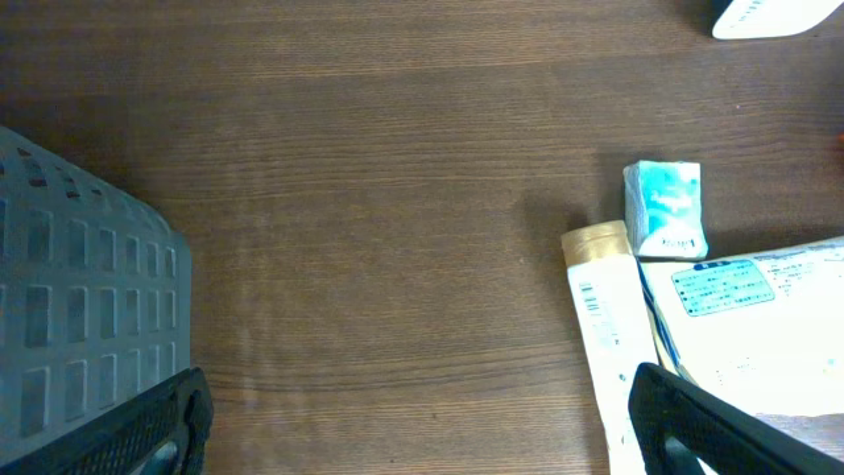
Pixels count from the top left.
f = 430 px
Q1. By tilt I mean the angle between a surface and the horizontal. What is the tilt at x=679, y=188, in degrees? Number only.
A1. 11

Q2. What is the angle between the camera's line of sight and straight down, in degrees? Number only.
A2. 9

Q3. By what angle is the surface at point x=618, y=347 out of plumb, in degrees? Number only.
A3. 43

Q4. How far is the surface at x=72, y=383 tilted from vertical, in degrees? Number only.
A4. 9

